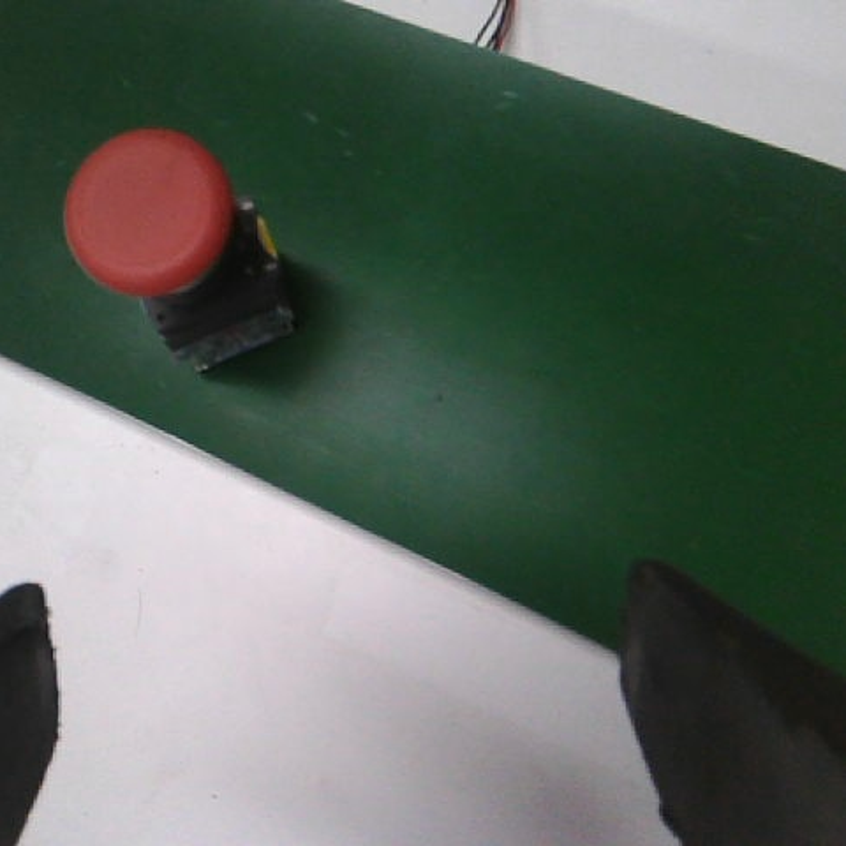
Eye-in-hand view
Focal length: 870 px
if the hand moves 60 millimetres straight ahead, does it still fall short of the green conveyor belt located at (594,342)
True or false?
True
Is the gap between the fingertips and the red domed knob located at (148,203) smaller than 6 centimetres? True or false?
False
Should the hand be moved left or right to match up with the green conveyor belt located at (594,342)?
Right
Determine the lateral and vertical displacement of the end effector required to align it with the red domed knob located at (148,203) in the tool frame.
Left 44 millimetres / up 44 millimetres
